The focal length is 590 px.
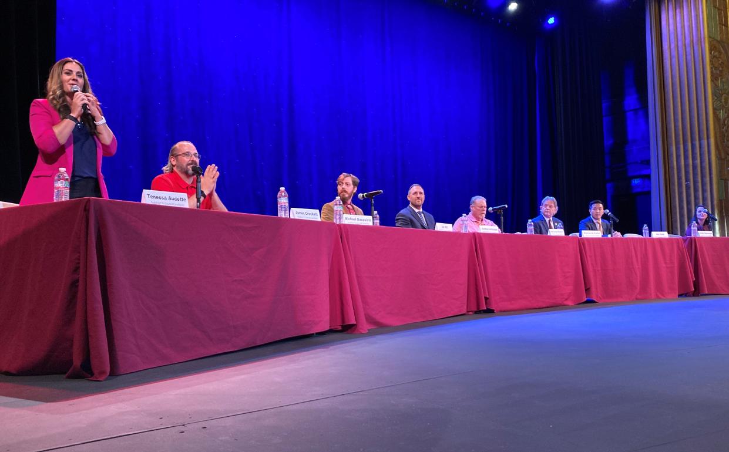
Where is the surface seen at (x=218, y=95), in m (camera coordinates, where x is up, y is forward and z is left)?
(1.26, 5.73, 1.42)

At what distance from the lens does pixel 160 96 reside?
209 inches

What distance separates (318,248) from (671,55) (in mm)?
7291

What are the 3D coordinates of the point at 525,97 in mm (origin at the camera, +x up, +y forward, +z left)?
(1895, 8719, -2377)

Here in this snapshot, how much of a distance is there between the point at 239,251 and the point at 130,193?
3.06 m

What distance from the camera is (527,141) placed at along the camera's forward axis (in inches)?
344

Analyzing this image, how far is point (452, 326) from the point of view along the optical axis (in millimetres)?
3385

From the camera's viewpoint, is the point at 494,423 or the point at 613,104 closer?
the point at 494,423

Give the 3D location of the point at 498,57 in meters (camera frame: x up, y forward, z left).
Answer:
(2.43, 8.51, -1.93)

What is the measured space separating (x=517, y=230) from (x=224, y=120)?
4.64 meters

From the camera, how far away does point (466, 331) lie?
3.12 m

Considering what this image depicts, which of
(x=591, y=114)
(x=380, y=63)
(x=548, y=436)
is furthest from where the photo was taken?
(x=591, y=114)

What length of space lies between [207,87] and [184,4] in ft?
2.56

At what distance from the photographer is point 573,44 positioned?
8.67 metres

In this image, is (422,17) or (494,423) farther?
(422,17)

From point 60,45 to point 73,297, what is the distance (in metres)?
3.58

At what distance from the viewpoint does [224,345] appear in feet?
7.70

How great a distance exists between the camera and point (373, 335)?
300cm

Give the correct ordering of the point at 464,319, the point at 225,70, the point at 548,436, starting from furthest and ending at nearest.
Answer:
the point at 225,70 → the point at 464,319 → the point at 548,436

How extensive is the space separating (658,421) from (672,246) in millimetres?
4572

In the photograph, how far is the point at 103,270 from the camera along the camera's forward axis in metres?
1.90

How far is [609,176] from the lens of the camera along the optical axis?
9211 millimetres

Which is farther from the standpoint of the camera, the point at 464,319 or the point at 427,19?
the point at 427,19
